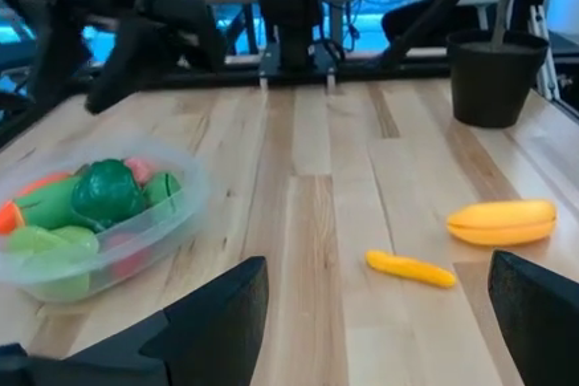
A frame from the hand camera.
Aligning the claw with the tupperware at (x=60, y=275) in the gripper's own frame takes 7.4 inches to the left and 3.3 inches down.
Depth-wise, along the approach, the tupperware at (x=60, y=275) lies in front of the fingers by 5.7 inches.
